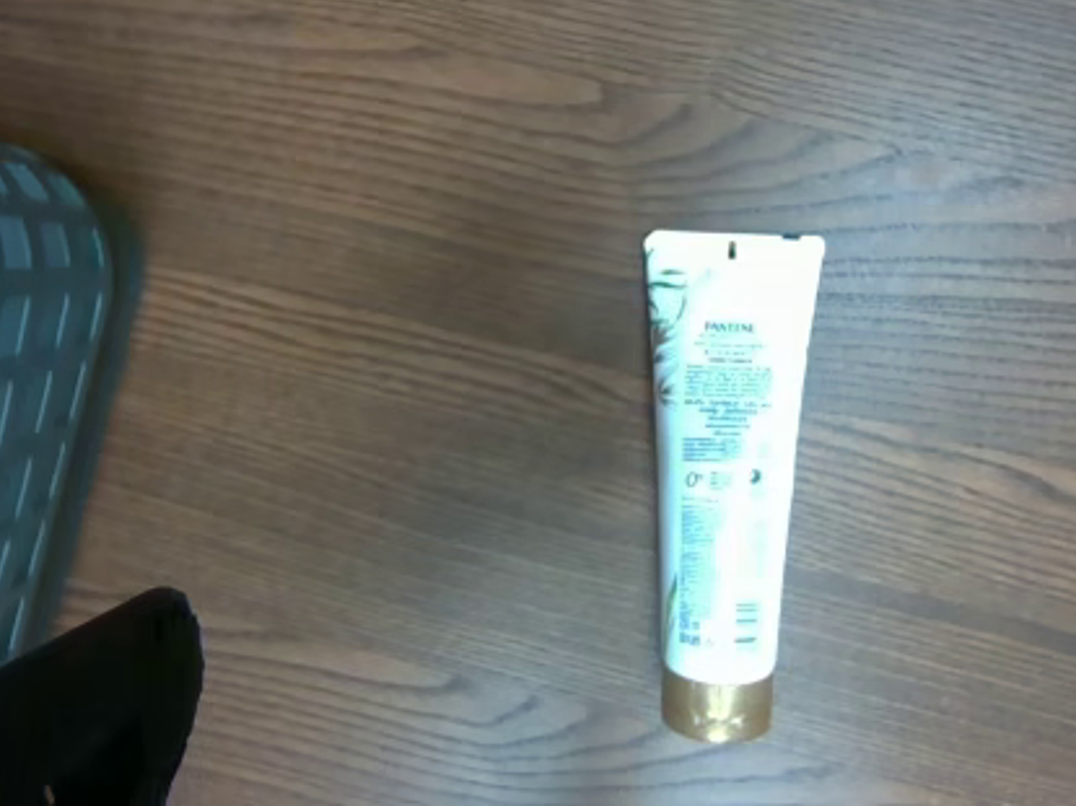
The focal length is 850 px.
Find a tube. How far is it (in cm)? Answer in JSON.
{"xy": [735, 283], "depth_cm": 36.4}
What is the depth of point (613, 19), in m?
0.370
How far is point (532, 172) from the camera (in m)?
0.379
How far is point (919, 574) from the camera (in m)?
0.385
